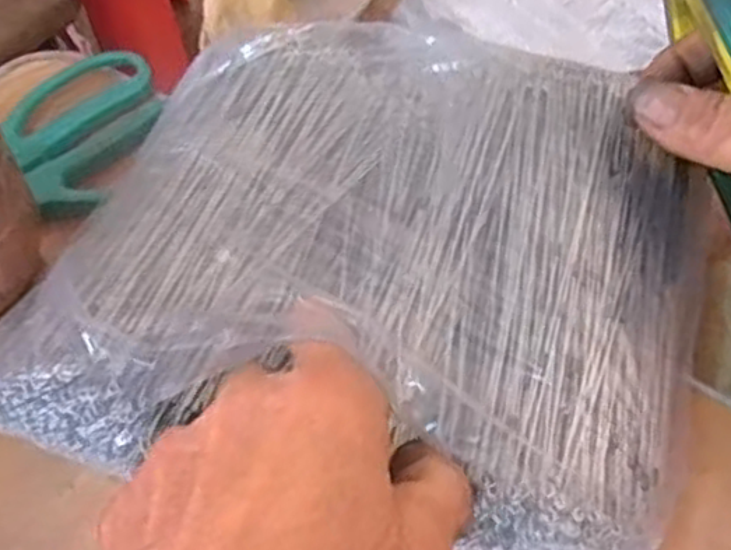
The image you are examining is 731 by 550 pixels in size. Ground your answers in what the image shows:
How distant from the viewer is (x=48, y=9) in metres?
0.479

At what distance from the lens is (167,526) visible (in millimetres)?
203

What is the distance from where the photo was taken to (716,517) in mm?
305

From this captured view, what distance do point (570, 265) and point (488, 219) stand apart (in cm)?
3.3

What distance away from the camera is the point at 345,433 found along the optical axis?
20.6 centimetres

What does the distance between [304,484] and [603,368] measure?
109 mm

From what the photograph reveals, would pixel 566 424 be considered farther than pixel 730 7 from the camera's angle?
No

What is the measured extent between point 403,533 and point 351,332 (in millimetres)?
71

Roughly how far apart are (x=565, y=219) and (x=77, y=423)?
0.166 meters

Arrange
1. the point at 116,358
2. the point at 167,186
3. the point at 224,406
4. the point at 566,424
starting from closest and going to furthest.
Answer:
1. the point at 224,406
2. the point at 566,424
3. the point at 116,358
4. the point at 167,186

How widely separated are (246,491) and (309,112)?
0.179 m

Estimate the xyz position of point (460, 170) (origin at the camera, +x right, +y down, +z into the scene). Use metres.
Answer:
(0.033, -0.037, 0.316)

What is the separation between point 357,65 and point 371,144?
0.038 meters

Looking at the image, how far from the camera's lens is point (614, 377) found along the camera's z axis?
0.857 feet

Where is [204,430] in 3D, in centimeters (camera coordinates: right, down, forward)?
(-3.9, 3.8, 21.8)

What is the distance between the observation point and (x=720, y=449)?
12.47 inches

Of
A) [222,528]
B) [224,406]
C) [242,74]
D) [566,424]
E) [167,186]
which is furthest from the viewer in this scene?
[242,74]

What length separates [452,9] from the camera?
1.503ft

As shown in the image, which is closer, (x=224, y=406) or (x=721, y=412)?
(x=224, y=406)

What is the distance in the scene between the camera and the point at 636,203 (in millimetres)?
301

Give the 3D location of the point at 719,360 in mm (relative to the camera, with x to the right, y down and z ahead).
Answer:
(151, 37, 382)

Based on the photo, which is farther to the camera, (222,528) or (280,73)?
(280,73)

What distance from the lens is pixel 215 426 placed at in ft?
0.709
